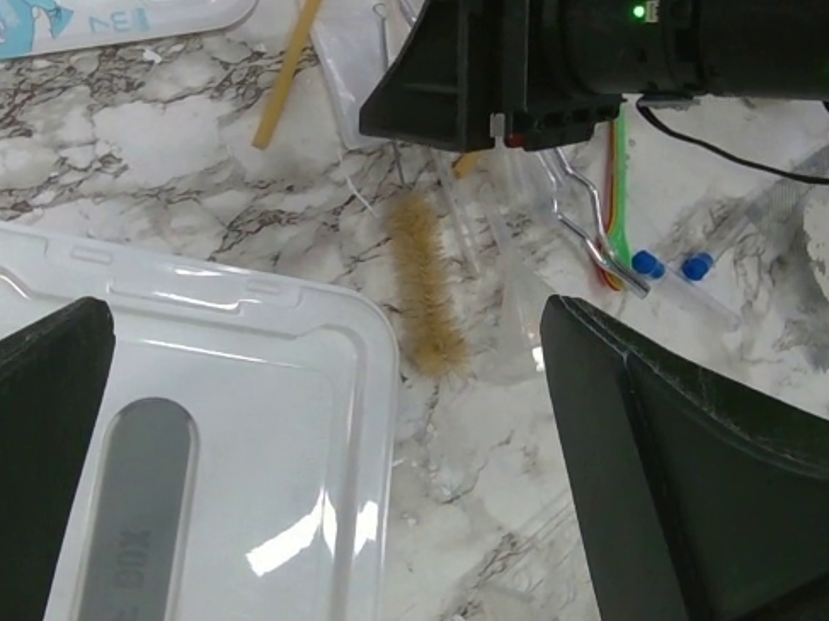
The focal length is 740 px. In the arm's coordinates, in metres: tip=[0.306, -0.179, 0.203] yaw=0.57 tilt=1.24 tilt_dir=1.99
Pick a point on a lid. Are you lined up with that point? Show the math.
Lid: at (200, 368)
Going straight down, the gripper lands at: (173, 398)
Error right in the picture: about 0.009 m
Error up in the picture: about 0.012 m
Picture right, in the arm's axes = (cos(yaw), sin(yaw)) = (cos(0.57), sin(0.57)) = (0.842, 0.540)
Picture up, in the arm's axes = (-sin(yaw), cos(yaw)) = (-0.540, 0.842)
Move = error right * picture right + error up * picture up = 0.009 * (0.842, 0.540) + 0.012 * (-0.540, 0.842) = (0.001, 0.015) m
New position = tip + move = (0.306, -0.179) + (0.001, 0.015) = (0.307, -0.164) m
Length of the move = sqrt(0.001^2 + 0.015^2) = 0.015 m
Lined up (within 0.02 m)? 0.015 < 0.02, so yes
